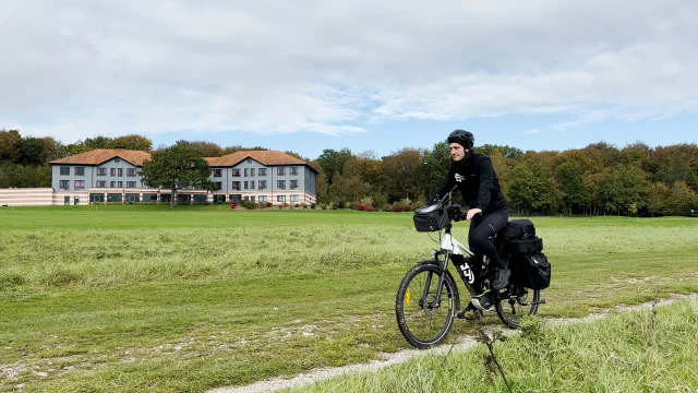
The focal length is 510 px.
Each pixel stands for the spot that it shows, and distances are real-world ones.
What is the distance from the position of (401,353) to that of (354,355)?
20.8 inches

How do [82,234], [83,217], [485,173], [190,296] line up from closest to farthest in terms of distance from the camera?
[485,173]
[190,296]
[82,234]
[83,217]

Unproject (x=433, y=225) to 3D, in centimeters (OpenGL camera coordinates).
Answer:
(93, -32, -555)

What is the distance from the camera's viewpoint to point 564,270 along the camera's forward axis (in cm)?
1298

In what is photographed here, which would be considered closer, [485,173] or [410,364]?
[410,364]

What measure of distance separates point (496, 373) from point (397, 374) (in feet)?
2.39

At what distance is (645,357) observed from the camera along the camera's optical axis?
411cm

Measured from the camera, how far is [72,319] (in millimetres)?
7027

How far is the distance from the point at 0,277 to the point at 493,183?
9.66 m

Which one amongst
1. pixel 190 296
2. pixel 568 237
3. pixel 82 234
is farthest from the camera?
pixel 568 237

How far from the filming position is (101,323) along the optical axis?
6699 millimetres

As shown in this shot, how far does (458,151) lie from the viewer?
5.92 meters

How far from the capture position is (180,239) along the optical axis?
17.7 m

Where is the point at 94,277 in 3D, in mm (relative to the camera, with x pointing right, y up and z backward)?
(-5421, -1730, -10758)

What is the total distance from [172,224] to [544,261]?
93.3 feet

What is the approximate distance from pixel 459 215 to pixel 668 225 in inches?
1687

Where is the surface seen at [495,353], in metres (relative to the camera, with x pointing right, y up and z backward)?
(1.26, -1.34, -4.34)

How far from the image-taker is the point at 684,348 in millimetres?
4422

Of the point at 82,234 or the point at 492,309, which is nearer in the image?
the point at 492,309

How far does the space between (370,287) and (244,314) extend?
3.58m

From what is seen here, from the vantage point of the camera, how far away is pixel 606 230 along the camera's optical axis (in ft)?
105

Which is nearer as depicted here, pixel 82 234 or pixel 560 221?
pixel 82 234

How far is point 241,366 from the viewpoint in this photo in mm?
4594
